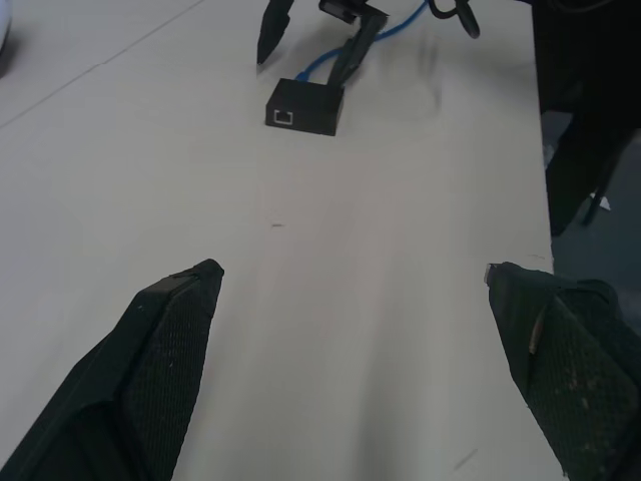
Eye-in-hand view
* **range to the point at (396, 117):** 31.7 cm
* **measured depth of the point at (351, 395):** 17.3 cm
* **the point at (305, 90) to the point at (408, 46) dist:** 15.8 cm
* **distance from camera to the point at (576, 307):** 7.0 cm
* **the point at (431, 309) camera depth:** 20.5 cm
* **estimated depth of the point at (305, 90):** 30.2 cm
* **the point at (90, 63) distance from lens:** 34.0 cm
